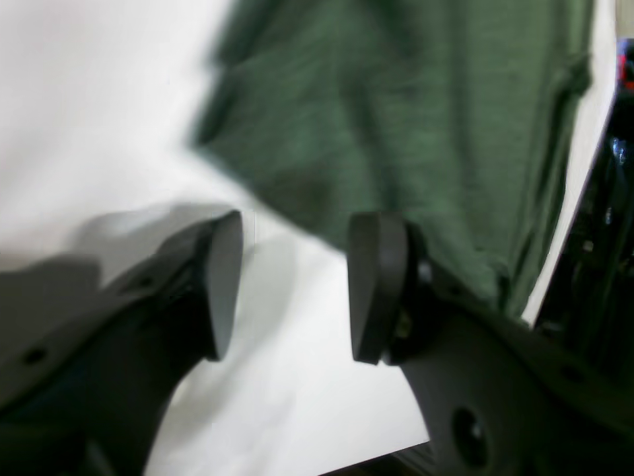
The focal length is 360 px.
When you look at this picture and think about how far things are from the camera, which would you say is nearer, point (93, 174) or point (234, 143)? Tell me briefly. Comparing point (93, 174) and point (234, 143), the smaller distance from the camera belongs to point (93, 174).
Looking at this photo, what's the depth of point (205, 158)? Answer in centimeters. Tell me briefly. From the viewpoint of this photo, point (205, 158) is 11.8 cm away.
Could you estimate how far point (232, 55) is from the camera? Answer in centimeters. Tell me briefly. Along the camera's viewing axis, point (232, 55) is 11.6 cm out.
